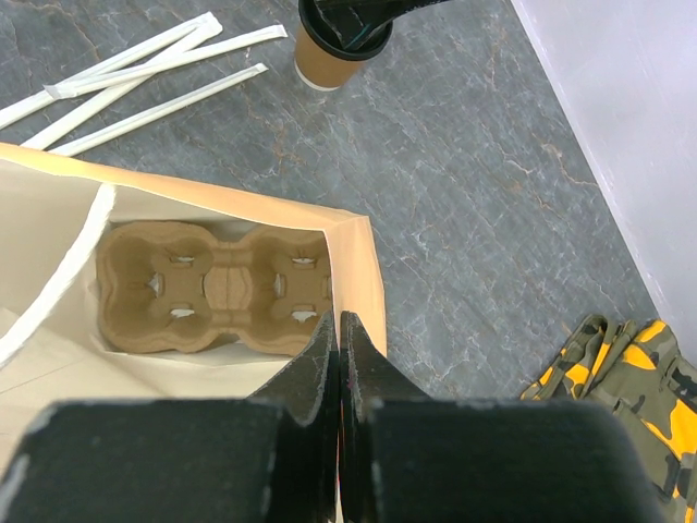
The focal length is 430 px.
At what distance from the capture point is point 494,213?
528mm

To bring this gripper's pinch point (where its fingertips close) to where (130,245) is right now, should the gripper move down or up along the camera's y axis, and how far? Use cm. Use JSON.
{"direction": "up", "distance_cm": 3.4}

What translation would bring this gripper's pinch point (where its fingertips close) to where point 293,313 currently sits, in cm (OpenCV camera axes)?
(-4.3, 2.2, 21.3)

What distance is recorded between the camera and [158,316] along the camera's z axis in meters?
0.351

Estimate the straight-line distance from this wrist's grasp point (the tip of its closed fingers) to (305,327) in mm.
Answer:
205

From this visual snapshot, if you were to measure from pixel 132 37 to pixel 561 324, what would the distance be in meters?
0.583

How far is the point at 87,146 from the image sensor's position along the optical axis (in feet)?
1.240

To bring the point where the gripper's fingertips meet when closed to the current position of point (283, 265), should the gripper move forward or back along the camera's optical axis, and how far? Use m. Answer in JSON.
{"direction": "forward", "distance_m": 0.211}

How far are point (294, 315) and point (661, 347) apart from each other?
46.9 cm

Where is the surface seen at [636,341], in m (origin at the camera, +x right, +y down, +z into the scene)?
(0.363, 0.099, 0.527)

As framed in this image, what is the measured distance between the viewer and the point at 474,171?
0.525 metres

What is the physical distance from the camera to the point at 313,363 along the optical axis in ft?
0.316

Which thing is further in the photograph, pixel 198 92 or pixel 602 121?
pixel 602 121

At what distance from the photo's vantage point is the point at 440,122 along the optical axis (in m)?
0.517

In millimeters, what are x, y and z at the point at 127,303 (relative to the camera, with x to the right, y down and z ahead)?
(-176, 33, 341)

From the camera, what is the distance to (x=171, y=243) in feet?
1.096

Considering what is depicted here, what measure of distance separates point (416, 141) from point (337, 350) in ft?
1.431

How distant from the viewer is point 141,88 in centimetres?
40.4

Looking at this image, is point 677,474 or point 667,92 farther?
point 677,474

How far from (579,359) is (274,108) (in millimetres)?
476

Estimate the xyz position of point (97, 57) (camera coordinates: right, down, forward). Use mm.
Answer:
(-234, -193, 395)

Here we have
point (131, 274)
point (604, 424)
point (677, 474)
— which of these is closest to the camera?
point (604, 424)

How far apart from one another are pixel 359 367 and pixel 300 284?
274mm

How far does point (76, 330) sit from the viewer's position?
35.0 centimetres

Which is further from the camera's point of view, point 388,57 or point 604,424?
point 388,57

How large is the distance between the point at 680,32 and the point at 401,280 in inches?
15.86

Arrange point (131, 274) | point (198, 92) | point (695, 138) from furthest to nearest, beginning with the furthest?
point (695, 138) → point (198, 92) → point (131, 274)
